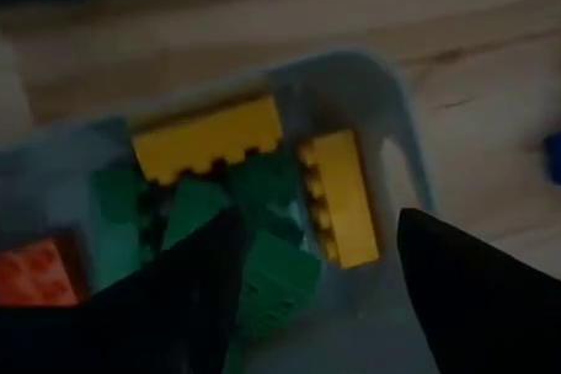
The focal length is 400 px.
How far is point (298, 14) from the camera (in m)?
0.21
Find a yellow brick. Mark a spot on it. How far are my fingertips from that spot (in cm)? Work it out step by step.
Where the fingertips would meet: pixel (327, 229), depth ~ 11.0 cm
Yellow brick: pixel (327, 151), depth ~ 18.2 cm
Ahead = object depth - fingertip depth = 18.2 - 11.0 = 7.2 cm
Right of the fingertips ~ 0.7 cm
Down from the fingertips ~ -2.3 cm
Total distance = sqrt(ahead**2 + right**2 + down**2) = sqrt(7.2**2 + 0.7**2 + (-2.3)**2) = 7.6 cm
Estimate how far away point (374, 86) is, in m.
0.15
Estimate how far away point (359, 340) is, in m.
0.23
